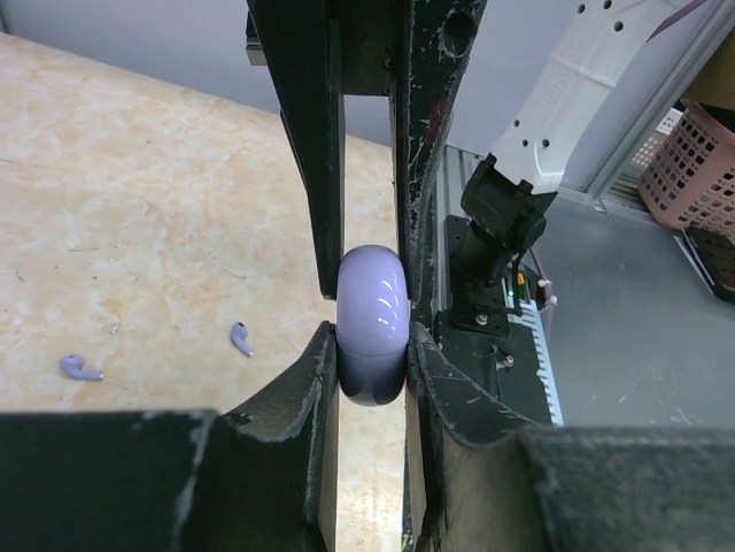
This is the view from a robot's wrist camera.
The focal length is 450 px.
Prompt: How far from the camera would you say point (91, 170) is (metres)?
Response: I'd estimate 0.506 metres.

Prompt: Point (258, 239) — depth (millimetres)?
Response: The depth is 503 millimetres.

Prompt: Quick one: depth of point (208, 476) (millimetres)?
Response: Looks like 37 millimetres.

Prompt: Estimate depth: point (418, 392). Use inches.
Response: 3.8 inches.

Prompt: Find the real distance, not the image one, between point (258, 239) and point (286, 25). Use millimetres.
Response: They're about 414 millimetres apart.

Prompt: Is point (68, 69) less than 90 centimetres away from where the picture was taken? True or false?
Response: true

